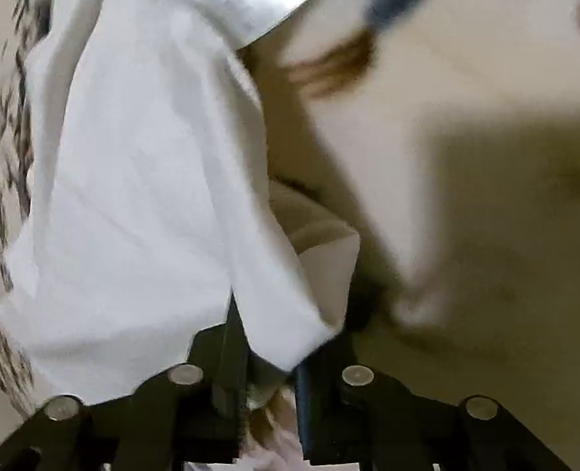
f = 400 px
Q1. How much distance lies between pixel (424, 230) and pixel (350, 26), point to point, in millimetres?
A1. About 62 millimetres.

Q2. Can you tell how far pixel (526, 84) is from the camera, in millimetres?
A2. About 81 millimetres.

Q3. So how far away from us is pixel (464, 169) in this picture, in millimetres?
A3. About 98 millimetres.

